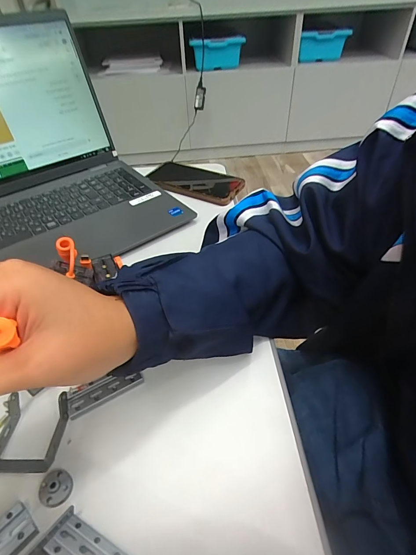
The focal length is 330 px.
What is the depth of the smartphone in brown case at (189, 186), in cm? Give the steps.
Edges: (150, 172), (238, 194)
Physical size ~ 15.0 cm
Apparent size = sqrt((238 - 150)**2 + (194 - 172)**2) = 91 px
Distance from the camera = focal length * physical size / apparent size = 330 * 15.0 / 91 = 54.4 cm
